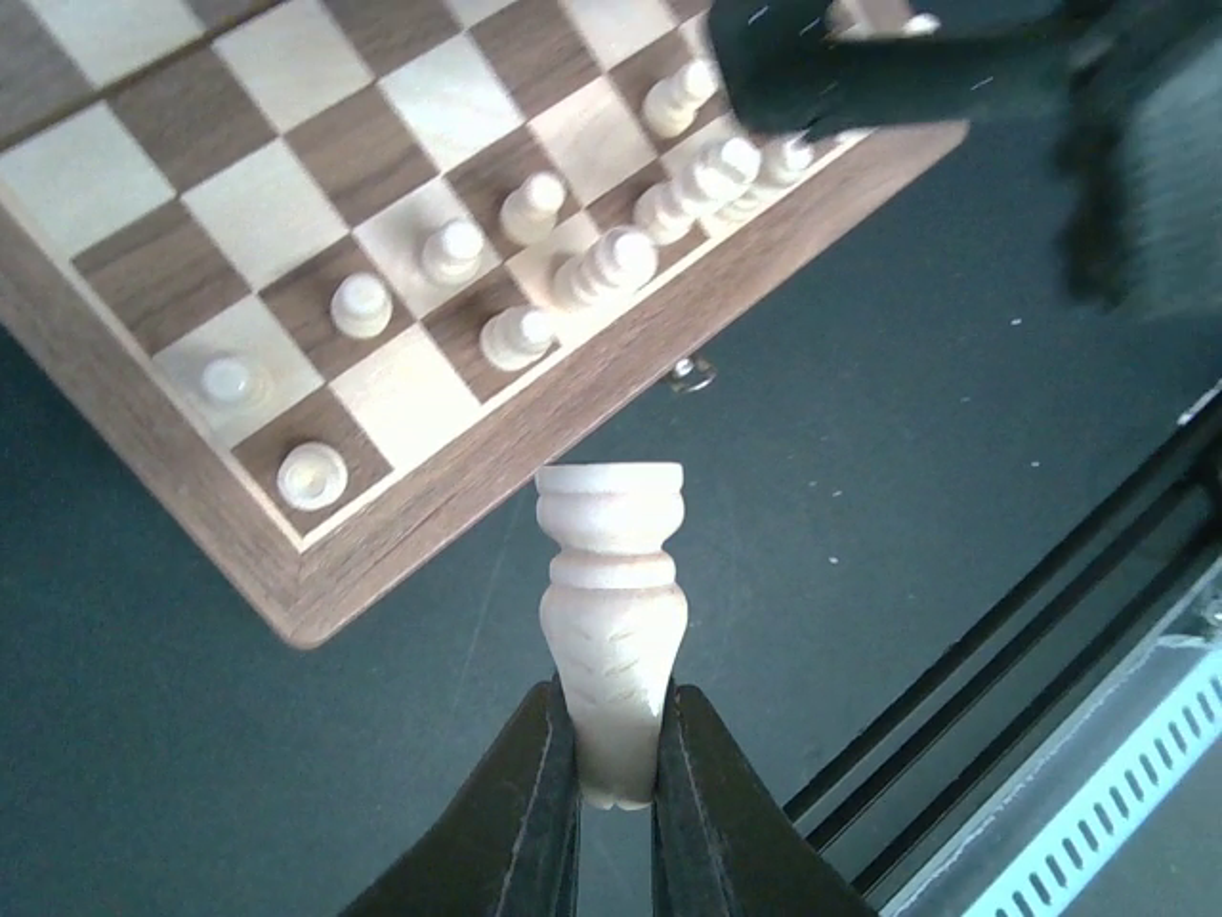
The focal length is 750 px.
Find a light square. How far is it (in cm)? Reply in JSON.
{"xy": [264, 211], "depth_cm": 19.8}
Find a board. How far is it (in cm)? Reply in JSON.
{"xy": [281, 151], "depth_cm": 19.9}
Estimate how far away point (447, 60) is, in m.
0.211
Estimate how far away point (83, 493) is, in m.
0.208
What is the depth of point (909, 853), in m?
0.298
